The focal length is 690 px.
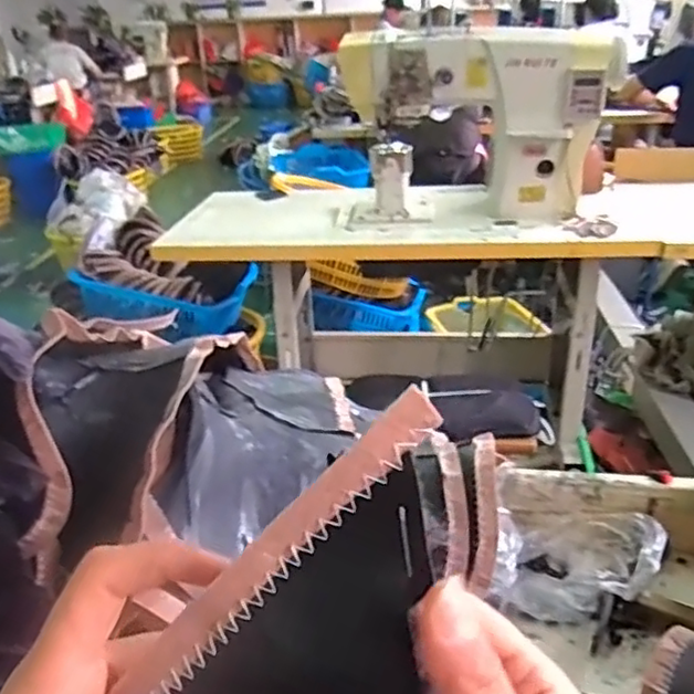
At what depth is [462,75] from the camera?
1.464m

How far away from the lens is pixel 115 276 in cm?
205.5

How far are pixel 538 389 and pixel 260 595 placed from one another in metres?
1.857

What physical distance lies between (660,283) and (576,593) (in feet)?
7.529

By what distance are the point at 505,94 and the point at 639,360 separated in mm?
824

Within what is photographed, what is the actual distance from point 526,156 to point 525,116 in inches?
3.53

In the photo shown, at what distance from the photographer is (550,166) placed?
5.086 ft

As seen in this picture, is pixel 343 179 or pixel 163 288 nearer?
pixel 163 288

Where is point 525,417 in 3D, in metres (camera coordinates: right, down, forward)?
(0.344, 0.135, 1.339)

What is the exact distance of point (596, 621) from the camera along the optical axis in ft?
1.913

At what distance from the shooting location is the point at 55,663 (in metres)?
0.228

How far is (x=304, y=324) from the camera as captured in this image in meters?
2.024

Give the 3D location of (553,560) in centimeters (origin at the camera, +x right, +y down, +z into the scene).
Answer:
(19.6, 20.3, 66.1)

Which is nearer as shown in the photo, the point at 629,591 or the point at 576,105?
the point at 629,591

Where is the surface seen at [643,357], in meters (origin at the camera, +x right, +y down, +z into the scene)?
(0.789, 0.028, 1.847)

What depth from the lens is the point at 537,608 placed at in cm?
59.5

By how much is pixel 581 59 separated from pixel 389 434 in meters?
1.413

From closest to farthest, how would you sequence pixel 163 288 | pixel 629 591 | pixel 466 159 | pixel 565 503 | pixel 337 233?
pixel 629 591 → pixel 565 503 → pixel 337 233 → pixel 163 288 → pixel 466 159

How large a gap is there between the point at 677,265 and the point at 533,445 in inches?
61.52

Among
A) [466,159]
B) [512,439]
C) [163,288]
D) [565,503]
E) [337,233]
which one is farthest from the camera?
[466,159]

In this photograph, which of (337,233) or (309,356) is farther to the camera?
(309,356)

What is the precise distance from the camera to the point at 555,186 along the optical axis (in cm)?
156.7

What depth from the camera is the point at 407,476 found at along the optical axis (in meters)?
0.213
